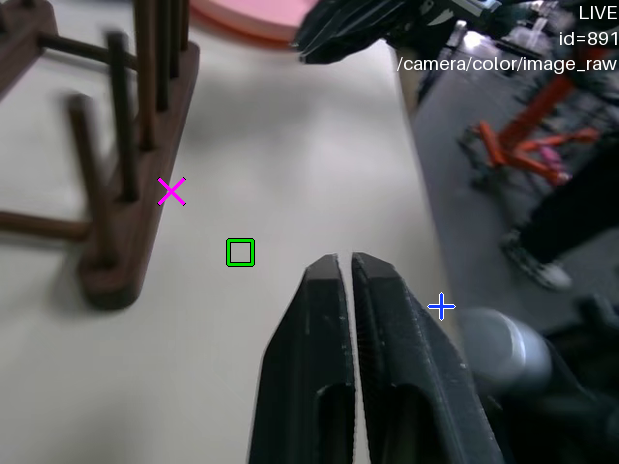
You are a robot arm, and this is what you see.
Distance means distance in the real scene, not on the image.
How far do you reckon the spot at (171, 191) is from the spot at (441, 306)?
Approx. 0.161 m
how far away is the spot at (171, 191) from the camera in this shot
Approx. 0.202 m
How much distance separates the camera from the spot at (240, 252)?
Approx. 0.191 m
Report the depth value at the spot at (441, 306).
Approx. 0.214 m
